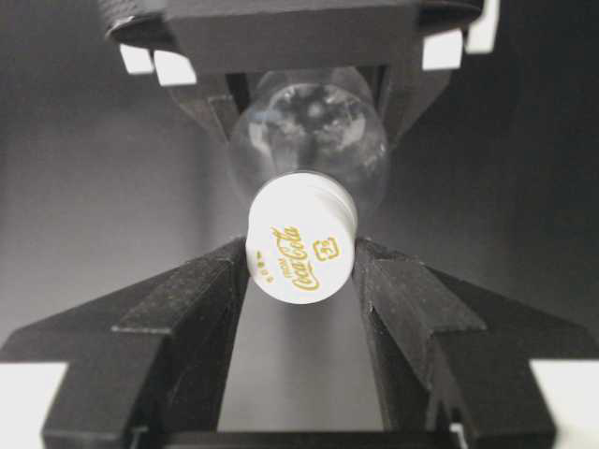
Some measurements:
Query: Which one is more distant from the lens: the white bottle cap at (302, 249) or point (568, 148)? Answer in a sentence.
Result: Point (568, 148) sits farther back.
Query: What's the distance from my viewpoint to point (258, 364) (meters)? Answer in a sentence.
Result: I'd estimate 0.416 m.
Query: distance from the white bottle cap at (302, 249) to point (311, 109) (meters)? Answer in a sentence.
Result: That's roughly 0.075 m.
